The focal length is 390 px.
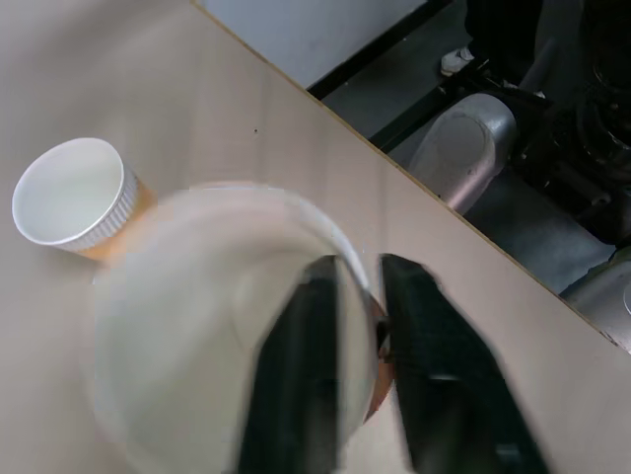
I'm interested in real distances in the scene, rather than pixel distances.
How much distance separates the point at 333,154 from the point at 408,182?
0.061 m

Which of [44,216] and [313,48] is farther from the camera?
[313,48]

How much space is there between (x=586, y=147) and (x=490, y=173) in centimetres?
9.7

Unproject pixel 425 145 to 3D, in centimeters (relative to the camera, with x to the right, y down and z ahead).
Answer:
(13.1, -11.1, 46.5)

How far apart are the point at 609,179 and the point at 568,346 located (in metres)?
0.223

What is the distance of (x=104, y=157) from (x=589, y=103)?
0.381m

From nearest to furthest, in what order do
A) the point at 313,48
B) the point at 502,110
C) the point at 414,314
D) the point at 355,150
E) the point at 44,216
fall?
the point at 414,314, the point at 44,216, the point at 355,150, the point at 502,110, the point at 313,48

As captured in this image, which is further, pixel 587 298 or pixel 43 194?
pixel 587 298

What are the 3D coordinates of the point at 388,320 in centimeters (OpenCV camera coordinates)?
(1.5, 1.7, 8.1)

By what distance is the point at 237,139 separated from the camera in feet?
1.035

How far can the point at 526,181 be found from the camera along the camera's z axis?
442 millimetres

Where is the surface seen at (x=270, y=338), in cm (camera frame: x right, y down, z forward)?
(-0.8, 1.8, 6.9)

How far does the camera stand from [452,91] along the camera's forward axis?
3.696 ft

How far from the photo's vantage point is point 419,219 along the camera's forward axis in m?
0.270

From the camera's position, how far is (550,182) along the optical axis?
1.348 ft

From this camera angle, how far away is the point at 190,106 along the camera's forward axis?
1.098 feet

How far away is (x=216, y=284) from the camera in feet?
0.463

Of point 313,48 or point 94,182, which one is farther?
point 313,48

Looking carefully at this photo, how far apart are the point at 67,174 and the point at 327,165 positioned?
17.2 cm

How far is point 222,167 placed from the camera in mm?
309

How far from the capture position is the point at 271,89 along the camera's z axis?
328 mm

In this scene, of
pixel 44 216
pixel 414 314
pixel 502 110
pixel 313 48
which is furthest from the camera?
pixel 313 48

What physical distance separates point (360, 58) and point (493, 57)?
0.368 m
